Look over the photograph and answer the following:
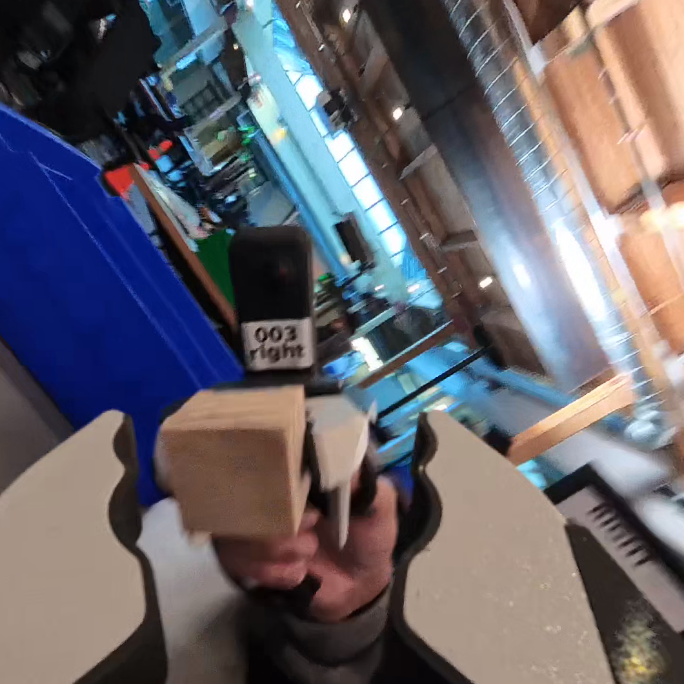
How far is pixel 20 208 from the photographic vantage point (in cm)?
34.4

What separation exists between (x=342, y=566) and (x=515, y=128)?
13.046 feet

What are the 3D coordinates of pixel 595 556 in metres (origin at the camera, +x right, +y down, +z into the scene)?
(0.040, 0.035, 0.082)

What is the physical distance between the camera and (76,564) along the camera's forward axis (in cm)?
7.0

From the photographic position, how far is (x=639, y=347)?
4.04 metres

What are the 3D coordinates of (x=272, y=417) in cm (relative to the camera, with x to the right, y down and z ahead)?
(-2.1, 2.3, 14.9)

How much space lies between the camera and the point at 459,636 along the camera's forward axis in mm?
65

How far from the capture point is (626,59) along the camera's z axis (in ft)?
12.76

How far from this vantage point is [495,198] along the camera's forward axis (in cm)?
440.2

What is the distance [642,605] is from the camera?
0.07 meters

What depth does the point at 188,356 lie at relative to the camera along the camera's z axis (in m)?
0.56

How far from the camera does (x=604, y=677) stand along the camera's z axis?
61 mm

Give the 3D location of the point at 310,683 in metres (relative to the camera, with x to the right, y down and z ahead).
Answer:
(-0.023, 0.252, 0.338)
